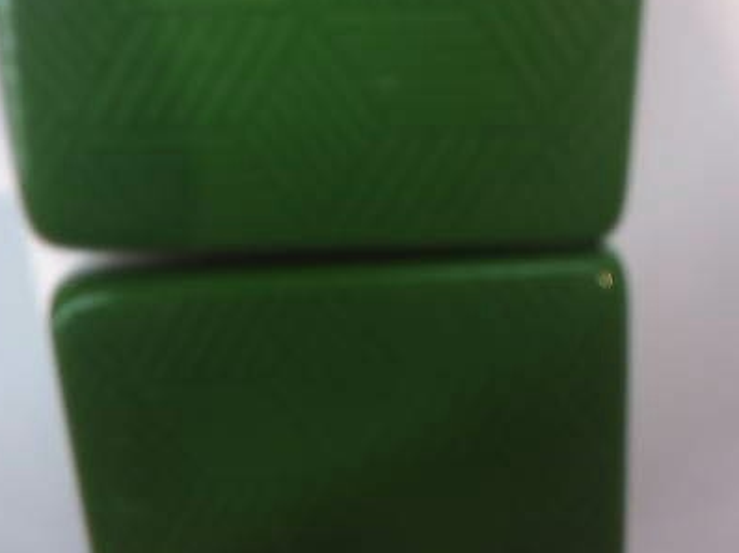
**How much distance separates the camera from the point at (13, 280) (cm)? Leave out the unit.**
11.0

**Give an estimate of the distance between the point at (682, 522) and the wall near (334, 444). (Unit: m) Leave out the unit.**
0.073

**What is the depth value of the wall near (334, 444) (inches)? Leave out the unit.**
2.6

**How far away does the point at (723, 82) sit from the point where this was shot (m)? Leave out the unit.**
0.101

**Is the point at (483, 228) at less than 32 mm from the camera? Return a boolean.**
false

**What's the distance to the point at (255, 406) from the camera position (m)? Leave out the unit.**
0.066

